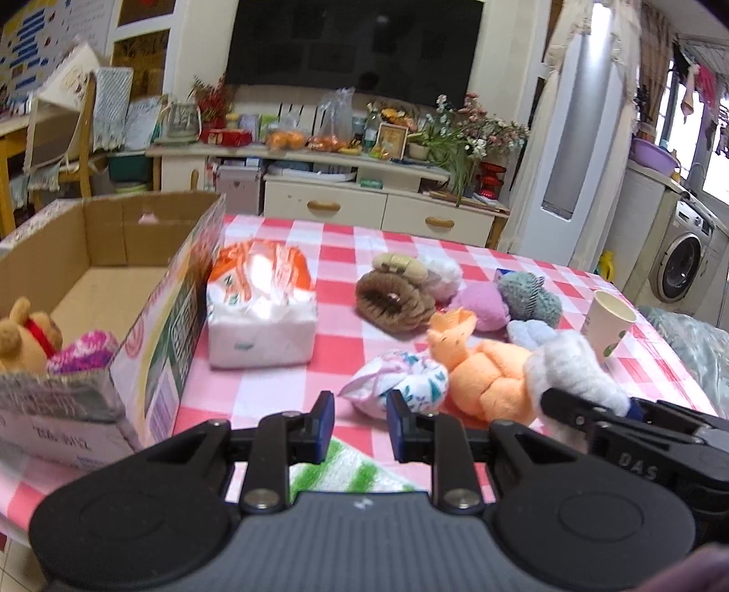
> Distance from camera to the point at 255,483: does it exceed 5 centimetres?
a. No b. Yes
b. Yes
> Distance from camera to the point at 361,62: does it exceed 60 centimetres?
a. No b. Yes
b. Yes
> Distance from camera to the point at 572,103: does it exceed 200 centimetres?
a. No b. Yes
a. No
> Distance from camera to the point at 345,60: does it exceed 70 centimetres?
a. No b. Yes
b. Yes
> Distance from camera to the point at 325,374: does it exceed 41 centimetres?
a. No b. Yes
a. No
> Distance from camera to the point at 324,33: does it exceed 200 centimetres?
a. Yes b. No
b. No
